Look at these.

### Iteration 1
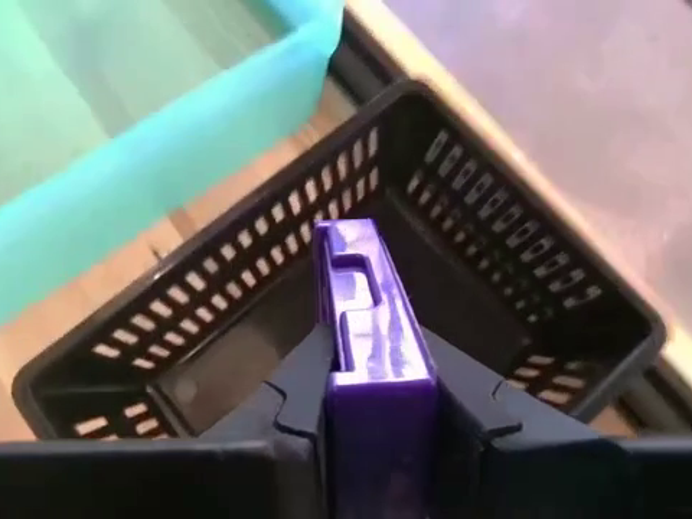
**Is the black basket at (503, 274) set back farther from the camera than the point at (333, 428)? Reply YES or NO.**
YES.

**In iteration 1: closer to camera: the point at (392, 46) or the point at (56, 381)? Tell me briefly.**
Should be the point at (56, 381).

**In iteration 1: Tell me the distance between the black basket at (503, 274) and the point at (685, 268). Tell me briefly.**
About 100.3 centimetres.


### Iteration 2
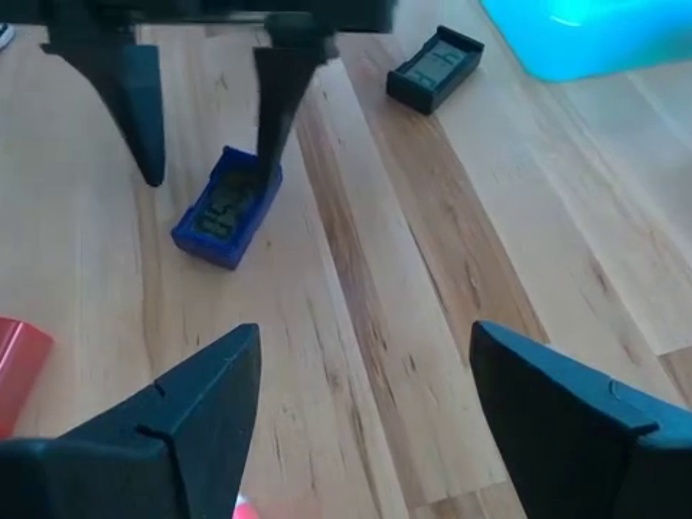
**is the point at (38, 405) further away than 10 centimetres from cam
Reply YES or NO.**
YES.

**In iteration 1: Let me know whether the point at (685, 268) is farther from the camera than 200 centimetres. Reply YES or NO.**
NO.

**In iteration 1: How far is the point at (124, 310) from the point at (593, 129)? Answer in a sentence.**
I'd say 108.6 centimetres.


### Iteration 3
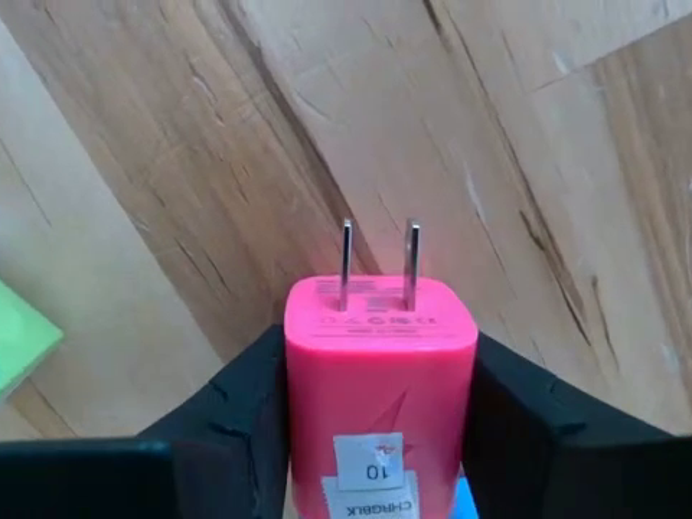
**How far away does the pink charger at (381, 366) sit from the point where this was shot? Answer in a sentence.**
It's roughly 7.8 centimetres from the lens.

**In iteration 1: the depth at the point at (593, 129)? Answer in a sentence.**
Its depth is about 99.9 centimetres.

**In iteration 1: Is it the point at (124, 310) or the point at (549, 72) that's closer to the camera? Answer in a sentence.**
The point at (124, 310) sits closer.

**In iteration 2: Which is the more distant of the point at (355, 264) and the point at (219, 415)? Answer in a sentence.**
The point at (355, 264) sits farther back.

